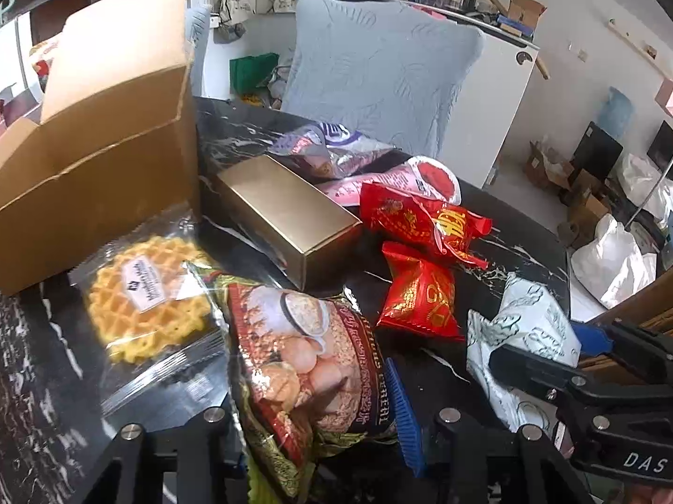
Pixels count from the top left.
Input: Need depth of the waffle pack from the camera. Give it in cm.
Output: 13.1 centimetres
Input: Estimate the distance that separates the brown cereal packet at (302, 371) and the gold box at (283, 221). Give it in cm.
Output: 10.3 centimetres
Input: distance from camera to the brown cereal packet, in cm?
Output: 7.4 centimetres
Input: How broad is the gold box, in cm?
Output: 4.8 centimetres
